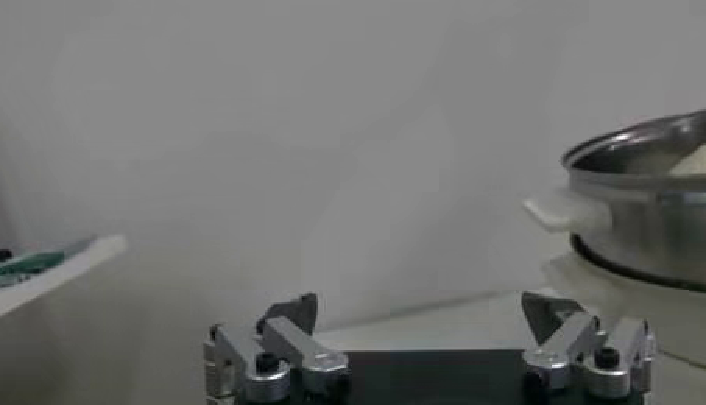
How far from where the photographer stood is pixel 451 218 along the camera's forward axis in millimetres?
710

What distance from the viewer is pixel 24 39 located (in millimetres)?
702

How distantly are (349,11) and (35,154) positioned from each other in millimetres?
474

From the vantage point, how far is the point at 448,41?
659 millimetres

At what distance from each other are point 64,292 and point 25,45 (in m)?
0.34

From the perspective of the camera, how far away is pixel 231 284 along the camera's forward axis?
0.75 meters

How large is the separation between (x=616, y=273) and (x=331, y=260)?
1.442ft

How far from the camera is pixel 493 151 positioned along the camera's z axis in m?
0.69

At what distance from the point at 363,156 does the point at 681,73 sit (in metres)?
0.44

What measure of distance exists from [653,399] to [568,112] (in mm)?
408

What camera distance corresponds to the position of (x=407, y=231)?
2.356ft

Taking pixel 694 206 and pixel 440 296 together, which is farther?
pixel 440 296

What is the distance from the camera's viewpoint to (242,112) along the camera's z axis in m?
0.70

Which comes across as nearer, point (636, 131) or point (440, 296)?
point (636, 131)

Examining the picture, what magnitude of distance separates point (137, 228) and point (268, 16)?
34.6 cm

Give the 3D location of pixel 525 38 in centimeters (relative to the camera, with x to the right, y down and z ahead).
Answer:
(22.8, -21.6, 64.9)

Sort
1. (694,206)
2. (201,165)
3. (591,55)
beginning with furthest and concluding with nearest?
(201,165), (591,55), (694,206)

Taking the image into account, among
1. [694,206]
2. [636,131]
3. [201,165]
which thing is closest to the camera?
[694,206]

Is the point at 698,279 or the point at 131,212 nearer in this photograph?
the point at 698,279

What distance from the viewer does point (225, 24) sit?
2.224 ft

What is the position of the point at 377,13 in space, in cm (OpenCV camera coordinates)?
(3.3, -24.7, 65.9)

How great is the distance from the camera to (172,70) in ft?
2.28

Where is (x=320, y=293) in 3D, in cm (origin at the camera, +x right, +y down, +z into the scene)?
(-4.5, 13.0, 74.7)
